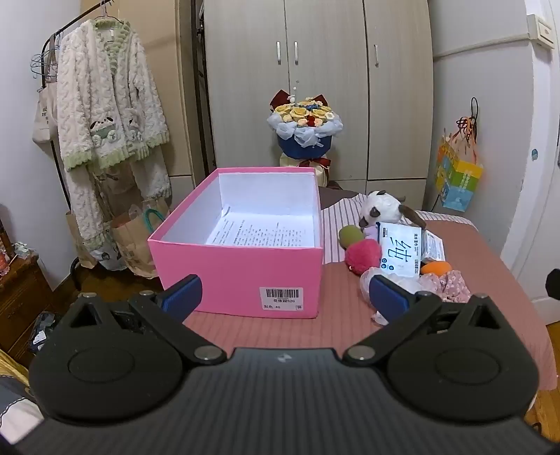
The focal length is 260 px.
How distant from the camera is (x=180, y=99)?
3.610 feet

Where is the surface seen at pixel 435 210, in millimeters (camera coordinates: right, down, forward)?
(780, -30, 1166)

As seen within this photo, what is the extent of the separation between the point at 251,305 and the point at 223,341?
0.057m

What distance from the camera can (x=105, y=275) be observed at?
4.323ft

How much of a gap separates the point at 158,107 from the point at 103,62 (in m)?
0.361

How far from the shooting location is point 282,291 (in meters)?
0.286

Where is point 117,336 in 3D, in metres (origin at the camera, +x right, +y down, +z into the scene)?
(-0.047, 0.034, 0.057)

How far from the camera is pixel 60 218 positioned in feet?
3.625

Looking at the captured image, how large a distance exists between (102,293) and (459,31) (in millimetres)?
2199

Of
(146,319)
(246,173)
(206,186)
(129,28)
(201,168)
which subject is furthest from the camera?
(201,168)

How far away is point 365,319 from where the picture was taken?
0.990 feet

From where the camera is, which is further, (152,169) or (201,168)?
(201,168)

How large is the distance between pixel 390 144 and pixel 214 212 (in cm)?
93.7

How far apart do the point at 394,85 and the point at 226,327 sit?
1.150m

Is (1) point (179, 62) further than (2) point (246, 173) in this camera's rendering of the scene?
Yes

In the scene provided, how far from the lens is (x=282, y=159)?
999 millimetres

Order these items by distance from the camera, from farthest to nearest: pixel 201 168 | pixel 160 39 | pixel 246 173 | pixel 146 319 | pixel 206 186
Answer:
pixel 201 168
pixel 160 39
pixel 246 173
pixel 206 186
pixel 146 319

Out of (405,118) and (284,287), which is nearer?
(284,287)

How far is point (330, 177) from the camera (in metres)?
1.187

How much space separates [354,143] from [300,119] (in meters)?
0.390

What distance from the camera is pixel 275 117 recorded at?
840 millimetres

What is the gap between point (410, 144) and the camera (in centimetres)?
110.9

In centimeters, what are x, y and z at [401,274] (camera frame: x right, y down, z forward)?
(17.1, 8.5, 34.0)
